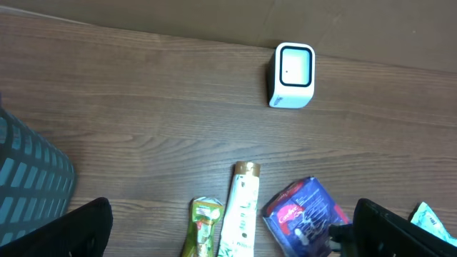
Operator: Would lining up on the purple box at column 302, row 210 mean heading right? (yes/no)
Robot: Yes.
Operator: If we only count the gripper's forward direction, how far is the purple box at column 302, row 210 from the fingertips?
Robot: 23.4 cm along the approach axis.
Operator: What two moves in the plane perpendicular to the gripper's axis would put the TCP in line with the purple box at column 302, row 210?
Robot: Move the gripper 12.7 cm right and 23.6 cm down.
